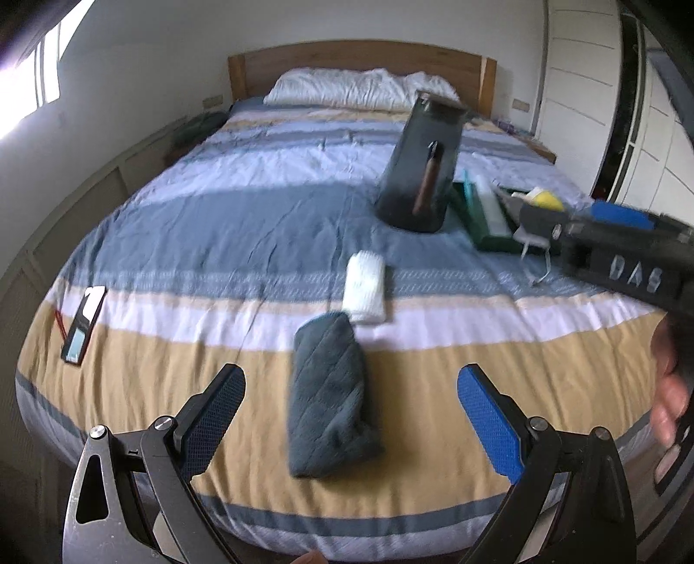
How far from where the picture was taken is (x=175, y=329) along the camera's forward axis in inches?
11.27

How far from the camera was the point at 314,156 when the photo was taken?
669 millimetres

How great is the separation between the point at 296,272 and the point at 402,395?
7.98 inches

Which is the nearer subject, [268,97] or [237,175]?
[237,175]

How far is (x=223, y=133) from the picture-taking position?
1030mm

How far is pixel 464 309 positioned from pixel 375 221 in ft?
0.690

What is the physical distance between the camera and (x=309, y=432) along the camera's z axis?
0.630 feet

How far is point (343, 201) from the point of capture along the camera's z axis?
47.5cm

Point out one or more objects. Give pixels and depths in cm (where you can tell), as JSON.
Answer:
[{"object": "striped bedspread", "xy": [216, 226], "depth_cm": 43.2}, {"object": "folded dark teal towel", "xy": [329, 398], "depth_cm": 20.7}, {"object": "rolled white cloth", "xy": [364, 286], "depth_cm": 31.1}, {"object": "phone", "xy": [85, 323]}]

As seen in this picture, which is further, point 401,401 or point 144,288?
point 144,288

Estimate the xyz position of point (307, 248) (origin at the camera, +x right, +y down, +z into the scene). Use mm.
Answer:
(-59, -65, 380)

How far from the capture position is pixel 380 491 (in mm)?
181

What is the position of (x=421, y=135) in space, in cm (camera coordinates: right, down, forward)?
(10.3, -22.2, 32.3)

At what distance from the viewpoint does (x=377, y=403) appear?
234 mm

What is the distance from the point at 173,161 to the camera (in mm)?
1352

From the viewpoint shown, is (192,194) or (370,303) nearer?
(370,303)

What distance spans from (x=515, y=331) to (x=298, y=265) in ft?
0.962

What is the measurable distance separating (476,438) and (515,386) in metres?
0.074
